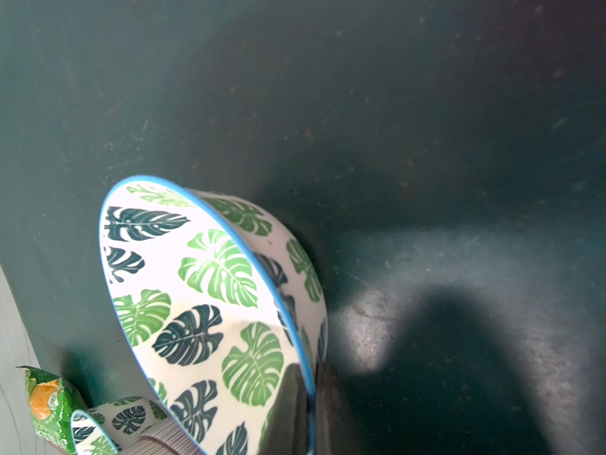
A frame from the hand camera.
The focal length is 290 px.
Based on this photo, what's the distance between point [180, 409] and point [551, 282] in mm? No need to be exact. Format: JSON
Answer:
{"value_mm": 164}
Based on this photo, what's the distance between point [134, 147] and point [329, 449] in mm? No need to be exact. Format: JSON
Answer:
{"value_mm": 206}
Based on this photo, what's the distance between point [593, 312] and point [287, 443] in mm? No need to be exact. Format: JSON
Answer:
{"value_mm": 103}
How far off is point [287, 443] from whoever took this picture in mm? No need to be exact. Format: JSON
Answer:
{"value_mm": 65}
Give me the depth of point [551, 282]. Report lengths in mm. No need to be exact. Format: JSON
Answer:
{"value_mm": 99}
Give me the range from the camera to point [134, 147]. Report lengths in mm. No need to be exact. Format: JSON
Answer:
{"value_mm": 198}
